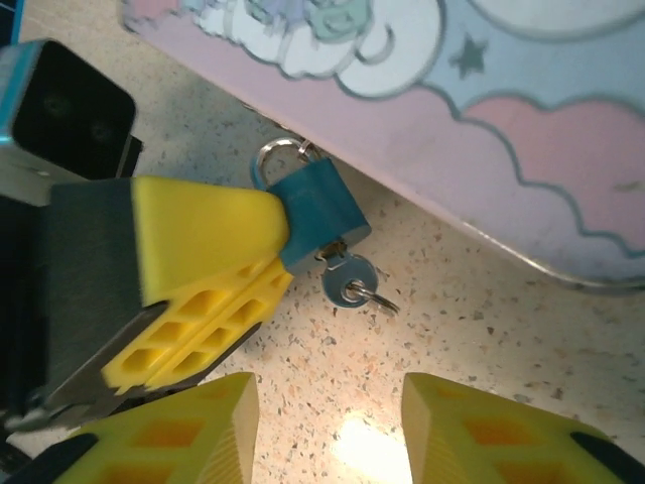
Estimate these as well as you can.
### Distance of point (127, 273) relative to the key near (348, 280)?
54 mm.

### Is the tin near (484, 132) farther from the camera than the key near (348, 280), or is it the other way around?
The key.

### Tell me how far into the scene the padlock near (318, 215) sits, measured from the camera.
101 mm.

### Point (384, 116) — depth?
67 mm.

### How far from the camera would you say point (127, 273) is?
91 mm.

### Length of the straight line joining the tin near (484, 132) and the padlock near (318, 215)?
51 mm.

